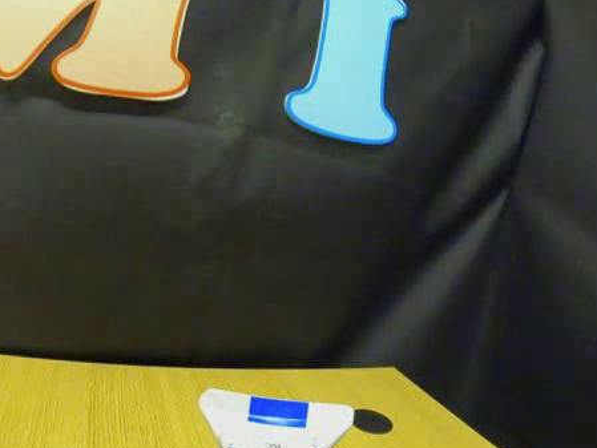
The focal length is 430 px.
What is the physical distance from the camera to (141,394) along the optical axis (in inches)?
15.35

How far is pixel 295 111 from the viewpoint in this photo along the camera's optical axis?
0.47 m

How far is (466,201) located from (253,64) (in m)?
0.39

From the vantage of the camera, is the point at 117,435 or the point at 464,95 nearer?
the point at 117,435

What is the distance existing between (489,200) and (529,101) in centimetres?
22.6

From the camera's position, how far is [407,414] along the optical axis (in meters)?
0.47

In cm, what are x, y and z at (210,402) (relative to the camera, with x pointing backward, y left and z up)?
(-12.7, 2.9, -6.6)

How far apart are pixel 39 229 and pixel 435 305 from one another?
0.56 m

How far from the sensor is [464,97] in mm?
578

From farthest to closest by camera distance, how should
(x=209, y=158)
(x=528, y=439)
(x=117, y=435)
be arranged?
(x=528, y=439), (x=209, y=158), (x=117, y=435)

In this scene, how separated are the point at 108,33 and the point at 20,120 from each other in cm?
12.8

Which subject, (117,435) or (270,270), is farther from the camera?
(270,270)

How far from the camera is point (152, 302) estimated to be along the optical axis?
0.44 meters

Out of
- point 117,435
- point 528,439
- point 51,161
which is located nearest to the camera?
point 117,435

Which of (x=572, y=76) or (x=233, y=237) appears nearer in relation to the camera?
(x=233, y=237)

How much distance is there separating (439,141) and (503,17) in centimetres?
31.0

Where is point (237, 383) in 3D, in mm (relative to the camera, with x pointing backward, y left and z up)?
(-461, 71, -210)

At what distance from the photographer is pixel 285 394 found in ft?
1.51

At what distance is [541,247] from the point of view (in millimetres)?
627

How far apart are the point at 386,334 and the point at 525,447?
35.3cm

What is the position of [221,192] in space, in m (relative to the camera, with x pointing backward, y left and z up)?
(-0.446, 0.081, 0.040)

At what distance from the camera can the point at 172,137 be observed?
16.19 inches

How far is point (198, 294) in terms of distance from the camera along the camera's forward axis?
46.1 centimetres
